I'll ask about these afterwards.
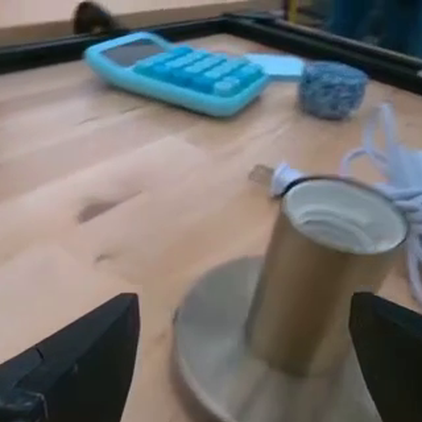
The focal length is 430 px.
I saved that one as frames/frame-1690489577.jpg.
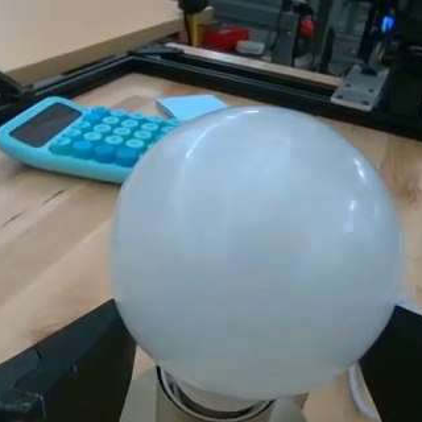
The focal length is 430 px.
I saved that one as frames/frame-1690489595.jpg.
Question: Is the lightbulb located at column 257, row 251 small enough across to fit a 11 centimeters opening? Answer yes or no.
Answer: Yes

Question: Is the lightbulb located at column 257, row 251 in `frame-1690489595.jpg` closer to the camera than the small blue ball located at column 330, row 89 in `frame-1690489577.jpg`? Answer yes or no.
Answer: Yes

